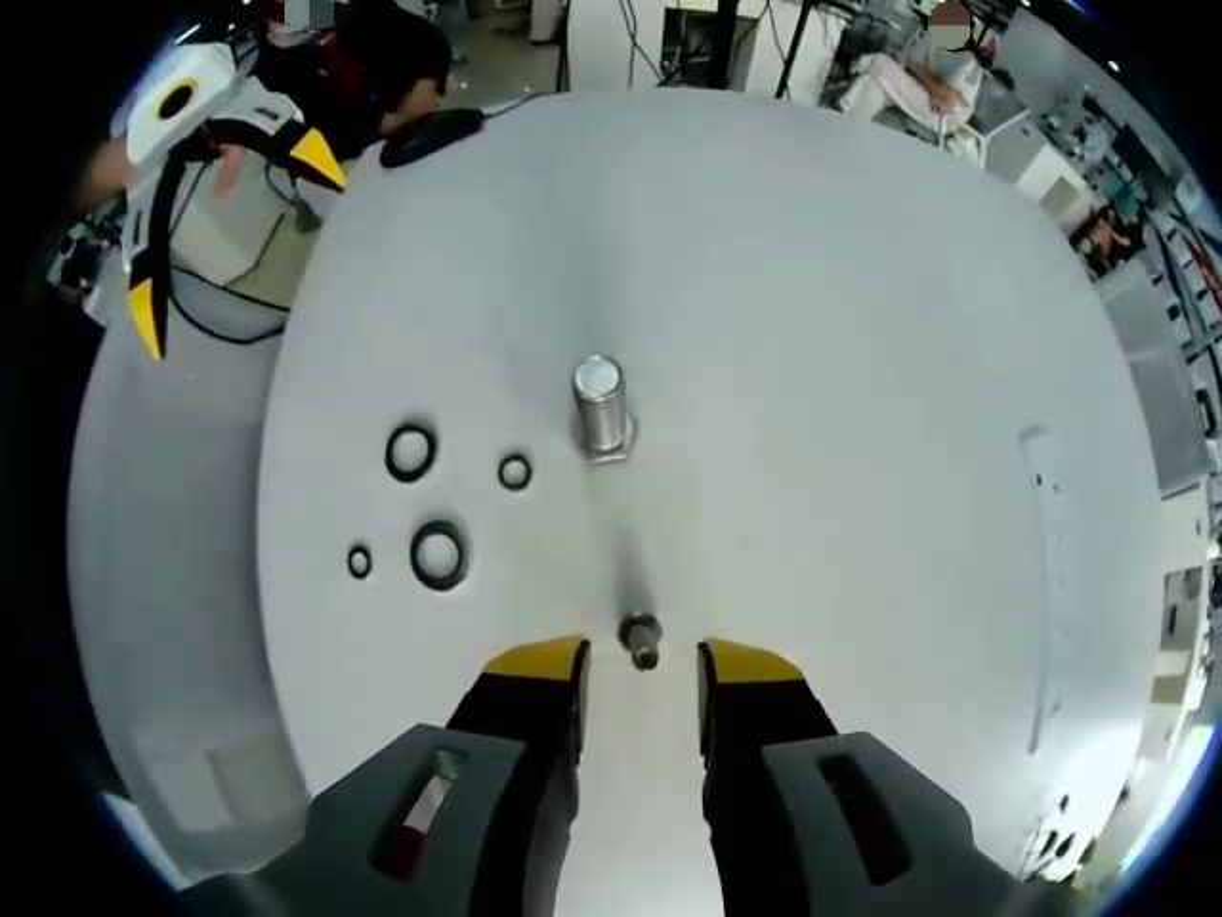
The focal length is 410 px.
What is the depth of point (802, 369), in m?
0.216
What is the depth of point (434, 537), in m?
0.189
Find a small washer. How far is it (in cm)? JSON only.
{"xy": [516, 472], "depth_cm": 19.8}
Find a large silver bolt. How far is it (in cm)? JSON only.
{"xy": [600, 392], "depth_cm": 13.7}
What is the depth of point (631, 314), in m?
0.222
